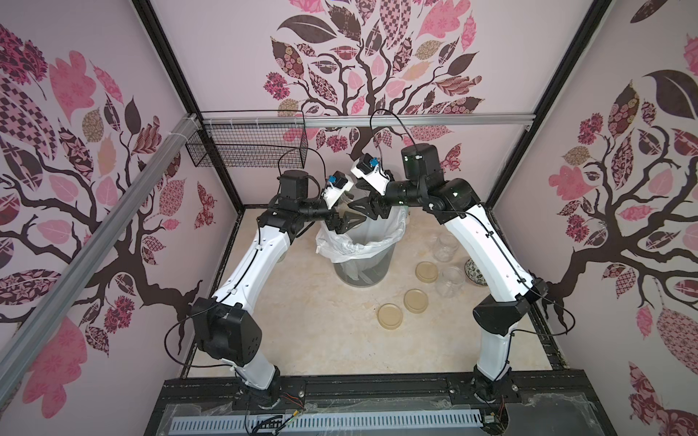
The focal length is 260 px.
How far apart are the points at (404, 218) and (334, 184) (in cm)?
28.0
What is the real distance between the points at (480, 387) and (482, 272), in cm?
36.3
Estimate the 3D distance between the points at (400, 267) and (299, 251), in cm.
40.3
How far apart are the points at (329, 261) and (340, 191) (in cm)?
27.1
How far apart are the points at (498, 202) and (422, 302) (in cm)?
65.2
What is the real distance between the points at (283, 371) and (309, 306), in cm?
21.2
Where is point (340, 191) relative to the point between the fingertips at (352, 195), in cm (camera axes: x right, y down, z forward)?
-2.9, -0.7, -2.2
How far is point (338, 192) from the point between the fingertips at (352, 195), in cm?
4.0
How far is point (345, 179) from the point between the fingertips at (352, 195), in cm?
5.0
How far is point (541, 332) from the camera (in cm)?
88.9
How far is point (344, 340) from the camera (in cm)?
86.3
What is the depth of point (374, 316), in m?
0.900
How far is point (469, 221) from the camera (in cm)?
47.8
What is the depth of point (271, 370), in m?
0.644
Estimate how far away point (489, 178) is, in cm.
123.5
